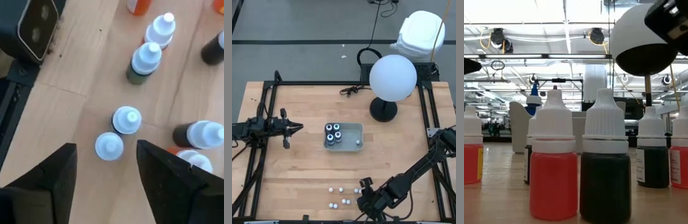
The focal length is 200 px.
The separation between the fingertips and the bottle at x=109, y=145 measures 10 millimeters.
